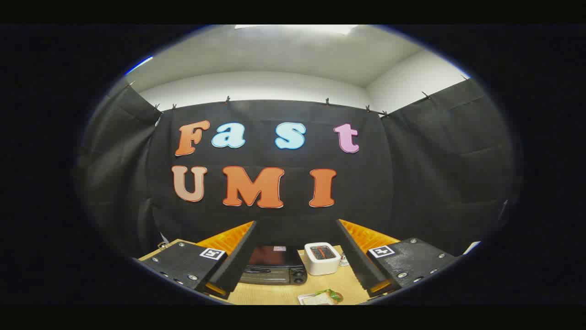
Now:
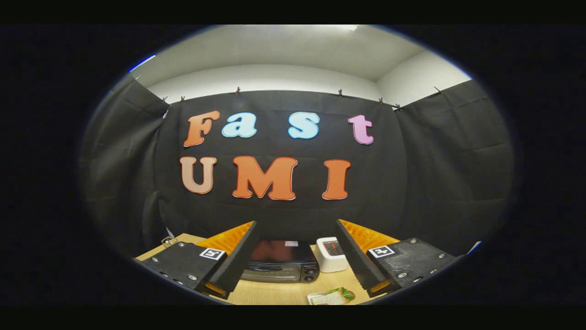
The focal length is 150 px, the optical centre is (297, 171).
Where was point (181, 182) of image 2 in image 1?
[173, 190]
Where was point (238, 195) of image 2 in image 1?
[228, 203]
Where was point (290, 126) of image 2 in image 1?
[277, 137]
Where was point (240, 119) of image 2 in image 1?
[229, 129]
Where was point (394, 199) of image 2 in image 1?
[380, 205]
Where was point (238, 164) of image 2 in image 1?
[228, 174]
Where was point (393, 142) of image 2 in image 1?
[379, 150]
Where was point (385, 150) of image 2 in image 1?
[371, 158]
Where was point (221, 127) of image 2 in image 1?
[211, 137]
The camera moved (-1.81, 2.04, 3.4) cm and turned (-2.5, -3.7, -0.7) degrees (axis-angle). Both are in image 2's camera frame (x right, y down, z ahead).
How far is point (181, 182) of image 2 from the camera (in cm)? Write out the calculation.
Match in image 1: (173, 190)
Lens distortion: too large to triangulate
Estimated depth ≈ 75.3 cm
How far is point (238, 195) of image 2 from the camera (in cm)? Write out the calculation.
Match in image 1: (228, 203)
Lens distortion: too large to triangulate
Estimated depth ≈ 76.7 cm
